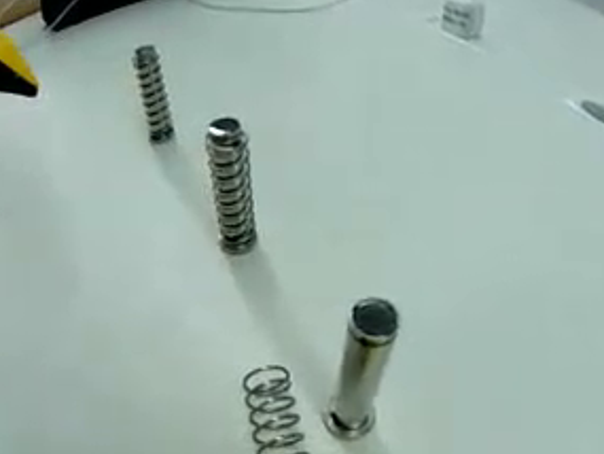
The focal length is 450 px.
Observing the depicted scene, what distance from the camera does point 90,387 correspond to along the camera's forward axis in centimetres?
13.8

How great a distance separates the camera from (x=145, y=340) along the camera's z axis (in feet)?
0.501

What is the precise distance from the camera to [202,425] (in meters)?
0.130

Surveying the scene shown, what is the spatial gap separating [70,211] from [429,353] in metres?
0.182

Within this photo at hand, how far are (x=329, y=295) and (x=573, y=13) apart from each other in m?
0.769

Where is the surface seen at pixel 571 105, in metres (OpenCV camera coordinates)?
(0.224, -0.108, 0.316)

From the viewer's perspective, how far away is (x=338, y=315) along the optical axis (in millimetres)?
163

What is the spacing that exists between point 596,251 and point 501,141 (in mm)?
97

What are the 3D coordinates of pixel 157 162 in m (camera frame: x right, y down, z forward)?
(-0.079, -0.037, 0.235)

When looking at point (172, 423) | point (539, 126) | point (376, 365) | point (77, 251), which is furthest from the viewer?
point (539, 126)

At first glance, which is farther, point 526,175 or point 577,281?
point 526,175

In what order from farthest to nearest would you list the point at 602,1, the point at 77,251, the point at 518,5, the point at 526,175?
the point at 602,1 > the point at 518,5 > the point at 526,175 > the point at 77,251

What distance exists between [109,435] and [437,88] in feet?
0.986

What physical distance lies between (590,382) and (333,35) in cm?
35.2

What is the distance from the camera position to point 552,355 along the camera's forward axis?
149mm

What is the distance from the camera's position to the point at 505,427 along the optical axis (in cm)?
12.9

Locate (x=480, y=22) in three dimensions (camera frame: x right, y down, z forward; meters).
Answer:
(0.177, -0.210, 0.391)

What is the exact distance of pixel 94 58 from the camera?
37.0cm

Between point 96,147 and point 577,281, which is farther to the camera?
point 96,147

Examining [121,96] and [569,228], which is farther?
[121,96]

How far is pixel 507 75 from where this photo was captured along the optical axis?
0.343 metres

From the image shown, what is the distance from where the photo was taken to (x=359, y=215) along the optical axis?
0.204m

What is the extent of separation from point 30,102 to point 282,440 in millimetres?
331
